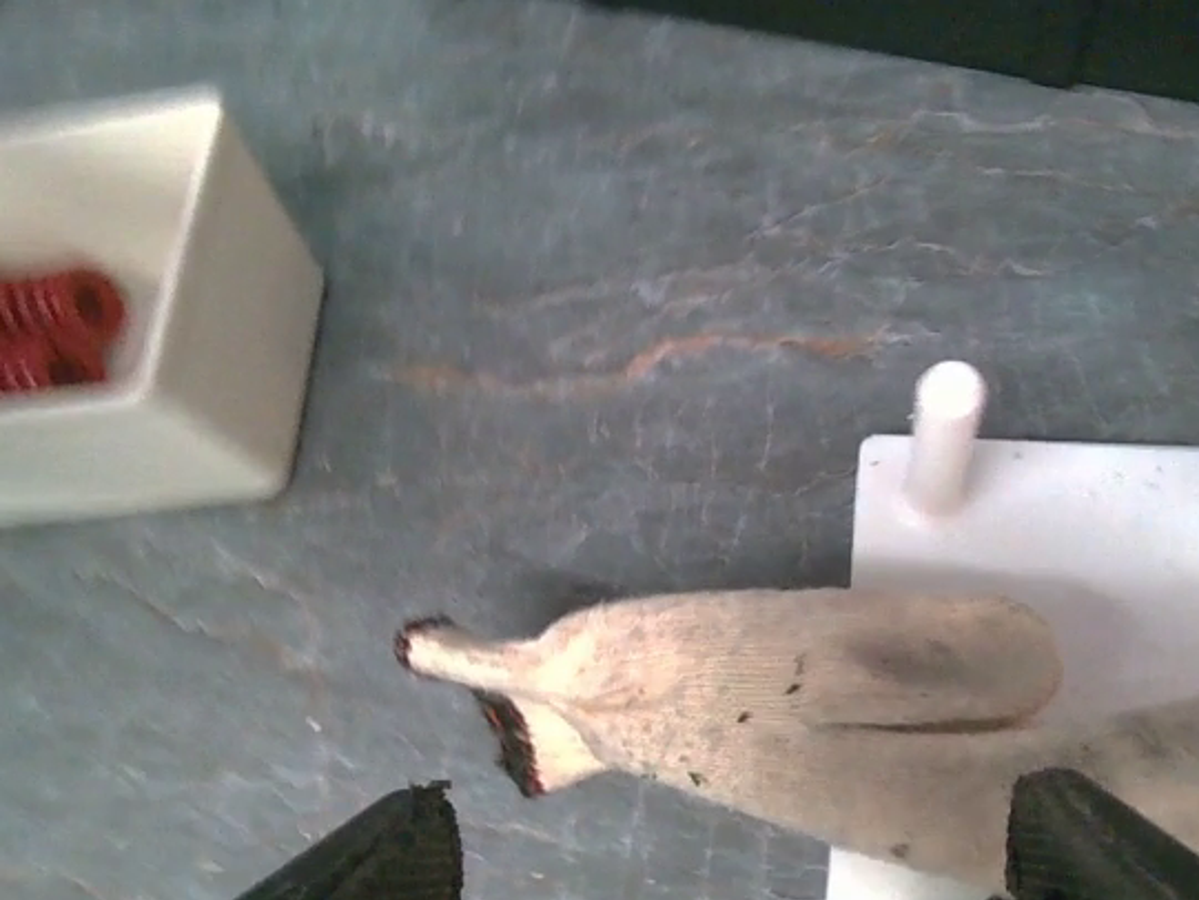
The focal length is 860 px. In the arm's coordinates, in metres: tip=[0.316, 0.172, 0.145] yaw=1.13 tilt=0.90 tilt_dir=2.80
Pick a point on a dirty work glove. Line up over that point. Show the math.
Dirty work glove: at (821, 688)
Going straight down, the gripper lands at: (781, 880)
Error right in the image ~ 0.012 m
Error up in the image ~ 0.032 m
Image right, in the arm's axes = (cos(yaw), sin(yaw)) = (cos(1.13), sin(1.13)) = (0.427, 0.904)
Image up, in the arm's axes = (-sin(yaw), cos(yaw)) = (-0.904, 0.427)
Move = error right * image right + error up * image up = 0.012 * (0.427, 0.904) + 0.032 * (-0.904, 0.427) = (-0.024, 0.025) m
Goal = tip + move = (0.316, 0.172) + (-0.024, 0.025) = (0.292, 0.197) m
Distance to move = sqrt((-0.024)**2 + 0.025**2) = 0.035 m
Lined up before moving (within 0.02 m)? 0.035 >= 0.02, so no
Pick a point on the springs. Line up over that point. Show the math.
Springs: at (56, 322)
Going straight down, the gripper lands at: (781, 880)
Error right in the image ~ -0.242 m
Error up in the image ~ 0.176 m
Image right, in the arm's axes = (cos(yaw), sin(yaw)) = (cos(1.13), sin(1.13)) = (0.427, 0.904)
Image up, in the arm's axes = (-sin(yaw), cos(yaw)) = (-0.904, 0.427)
Move = error right * image right + error up * image up = -0.242 * (0.427, 0.904) + 0.176 * (-0.904, 0.427) = (-0.262, -0.144) m
Goal = tip + move = (0.316, 0.172) + (-0.262, -0.144) = (0.054, 0.028) m
Distance to move = sqrt((-0.262)**2 + (-0.144)**2) = 0.299 m
Lined up before moving (within 0.02 m)? 0.299 >= 0.02, so no
